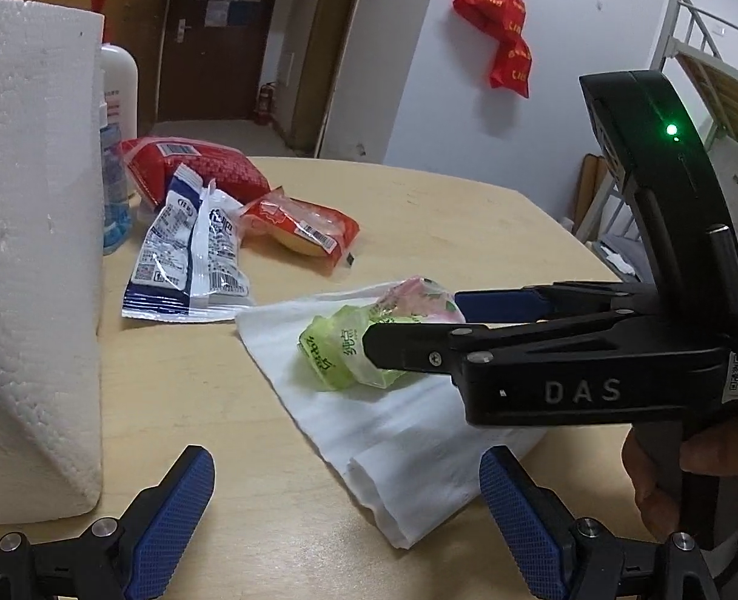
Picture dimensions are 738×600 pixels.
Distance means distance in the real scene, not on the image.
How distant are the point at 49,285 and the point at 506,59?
1808 millimetres

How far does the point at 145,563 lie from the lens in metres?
0.055

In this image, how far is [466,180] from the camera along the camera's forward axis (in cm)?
54.6

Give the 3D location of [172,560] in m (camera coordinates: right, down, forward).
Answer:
(-0.049, 0.064, 0.067)

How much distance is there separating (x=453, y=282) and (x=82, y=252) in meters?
0.249

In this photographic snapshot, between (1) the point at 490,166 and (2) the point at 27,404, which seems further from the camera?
(1) the point at 490,166

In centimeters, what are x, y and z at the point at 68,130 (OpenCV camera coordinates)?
(-11.3, -7.1, 9.8)

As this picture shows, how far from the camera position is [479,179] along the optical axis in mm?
1829

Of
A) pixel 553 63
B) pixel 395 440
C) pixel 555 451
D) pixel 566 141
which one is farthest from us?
pixel 566 141

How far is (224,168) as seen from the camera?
255 millimetres

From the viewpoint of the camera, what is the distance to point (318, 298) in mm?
220

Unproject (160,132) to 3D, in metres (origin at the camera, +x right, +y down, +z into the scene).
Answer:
(-1.847, -1.599, 2.784)

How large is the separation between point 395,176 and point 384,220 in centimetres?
14.5

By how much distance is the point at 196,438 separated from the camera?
0.447 feet

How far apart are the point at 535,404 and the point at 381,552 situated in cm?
8.7

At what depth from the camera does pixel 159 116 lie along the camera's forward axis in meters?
3.067

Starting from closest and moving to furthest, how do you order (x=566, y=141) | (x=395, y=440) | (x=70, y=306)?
1. (x=70, y=306)
2. (x=395, y=440)
3. (x=566, y=141)

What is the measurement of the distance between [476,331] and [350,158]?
76.67 inches

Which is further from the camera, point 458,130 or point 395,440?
point 458,130

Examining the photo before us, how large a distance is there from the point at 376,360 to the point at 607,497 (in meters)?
0.161

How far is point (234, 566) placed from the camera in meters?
0.100

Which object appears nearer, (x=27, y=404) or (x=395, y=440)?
(x=27, y=404)

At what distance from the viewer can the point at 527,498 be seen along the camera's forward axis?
0.081m
